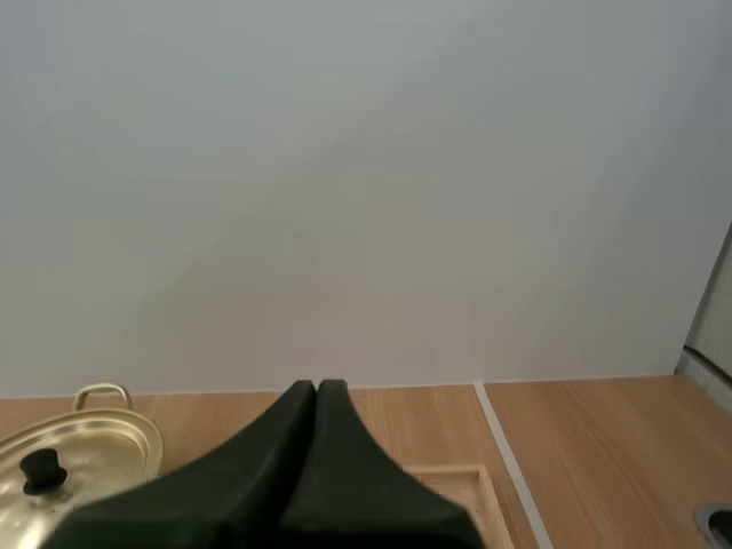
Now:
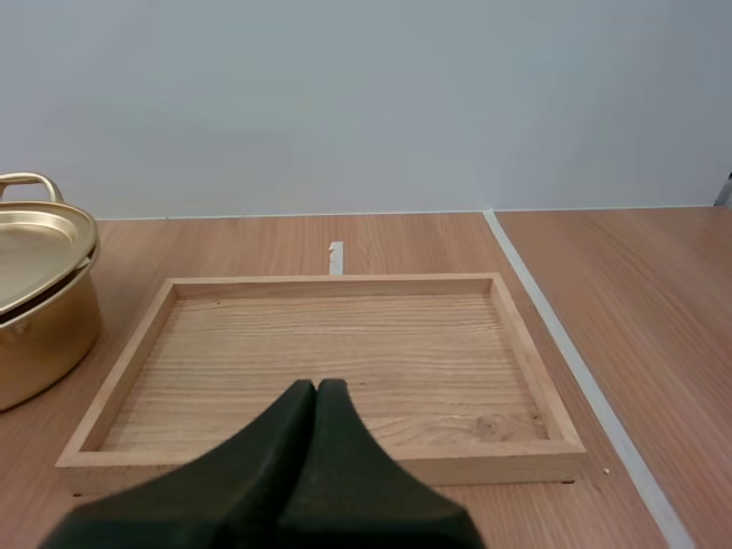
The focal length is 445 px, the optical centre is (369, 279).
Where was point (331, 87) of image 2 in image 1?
[345, 296]
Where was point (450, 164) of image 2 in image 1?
[443, 348]
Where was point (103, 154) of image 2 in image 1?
[157, 345]
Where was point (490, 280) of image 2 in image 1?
[477, 472]
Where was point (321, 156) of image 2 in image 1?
[337, 344]
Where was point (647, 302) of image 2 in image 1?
[613, 487]
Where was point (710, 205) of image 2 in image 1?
[671, 373]
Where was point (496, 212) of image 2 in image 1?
[485, 384]
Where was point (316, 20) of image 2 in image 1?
[334, 253]
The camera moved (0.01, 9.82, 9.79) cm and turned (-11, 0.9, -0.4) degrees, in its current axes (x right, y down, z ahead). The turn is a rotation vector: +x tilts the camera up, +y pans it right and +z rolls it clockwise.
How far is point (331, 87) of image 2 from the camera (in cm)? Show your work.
Match in image 1: (345, 296)
Lens distortion: small
Without the rotation = (345, 296) rotated by (11, -0.9, 0.4) degrees = (338, 210)
Parallax in y = 210 - 87 = 123 px
Pixels from centre = 210 - 279 = -69 px
Depth = (focal length * move down - pixels from centre * move ahead) / parallax = (445 * 9.82 - (-69) * 9.79) / 123 = (4369.9 - (-675.51)) / 123 = 5045.41 / 123 = 41.0 cm
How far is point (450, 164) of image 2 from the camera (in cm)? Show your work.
Match in image 1: (443, 348)
Lens distortion: small
Without the rotation = (443, 348) rotated by (11, -0.9, 0.4) degrees = (435, 262)
Parallax in y = 262 - 164 = 98 px
Pixels from centre = 262 - 279 = -17 px
Depth = (focal length * move down - pixels from centre * move ahead) / parallax = (445 * 9.82 - (-17) * 9.79) / 98 = (4369.9 - (-166.43)) / 98 = 4536.33 / 98 = 46.3 cm
